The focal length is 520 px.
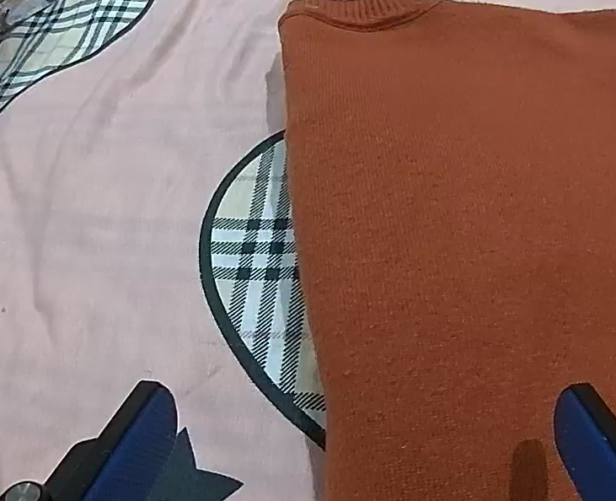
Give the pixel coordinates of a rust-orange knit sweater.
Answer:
(536, 269)

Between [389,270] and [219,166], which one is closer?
[389,270]

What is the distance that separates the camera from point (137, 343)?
204mm

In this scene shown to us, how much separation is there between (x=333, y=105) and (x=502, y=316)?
12.8cm

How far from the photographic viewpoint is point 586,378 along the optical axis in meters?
0.15

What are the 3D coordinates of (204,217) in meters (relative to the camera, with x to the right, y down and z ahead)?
(-0.048, -0.015, 0.235)

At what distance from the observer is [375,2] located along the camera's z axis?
0.912 ft

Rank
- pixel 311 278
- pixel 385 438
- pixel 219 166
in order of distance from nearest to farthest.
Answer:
1. pixel 385 438
2. pixel 311 278
3. pixel 219 166

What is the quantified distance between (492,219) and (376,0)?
165 millimetres

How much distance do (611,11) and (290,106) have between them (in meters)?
0.20

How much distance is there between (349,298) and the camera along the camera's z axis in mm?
184

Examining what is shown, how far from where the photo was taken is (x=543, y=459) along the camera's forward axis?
5.39 inches

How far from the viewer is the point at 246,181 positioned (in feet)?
0.80

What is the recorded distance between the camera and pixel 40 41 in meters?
0.35

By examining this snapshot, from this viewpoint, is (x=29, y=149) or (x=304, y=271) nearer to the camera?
(x=304, y=271)

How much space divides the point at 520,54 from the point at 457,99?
1.98 inches

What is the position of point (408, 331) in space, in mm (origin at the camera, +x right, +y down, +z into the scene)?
(33, 27, 171)

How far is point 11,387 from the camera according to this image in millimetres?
199
